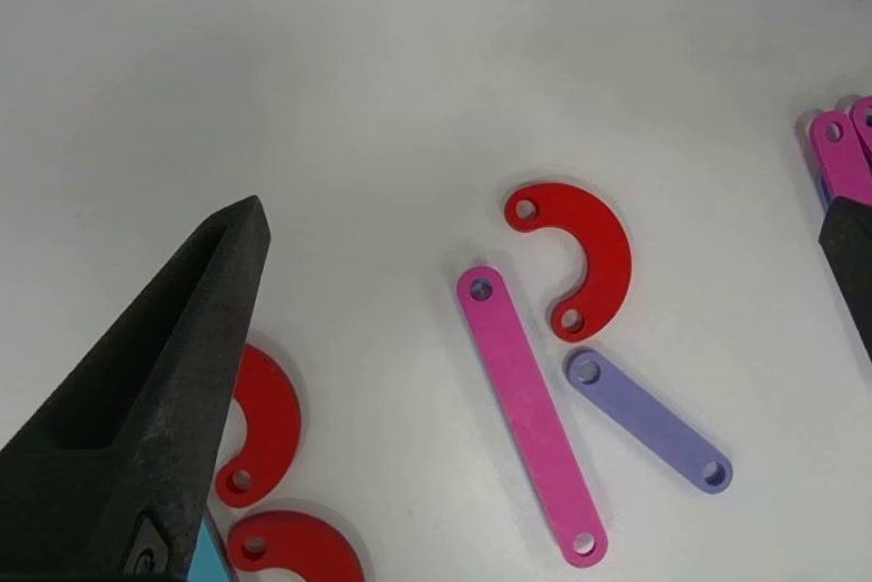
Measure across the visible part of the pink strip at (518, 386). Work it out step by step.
Actual size ≈ 13.1 cm
Edges: (472, 270), (591, 565)
Apparent size = √((591 − 472)² + (565 − 270)²) = 318 px
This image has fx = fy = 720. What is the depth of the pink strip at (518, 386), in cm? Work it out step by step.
Distance from the camera = focal length × actual size / apparent size = 720 × 13.1 / 318 = 29.7 cm
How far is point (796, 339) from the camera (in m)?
0.320
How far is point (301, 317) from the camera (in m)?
0.295
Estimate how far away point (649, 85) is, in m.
0.317
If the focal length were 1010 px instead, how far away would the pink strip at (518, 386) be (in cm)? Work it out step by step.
Distance from the camera = focal length × actual size / apparent size = 1010 × 13.1 / 318 = 41.6 cm
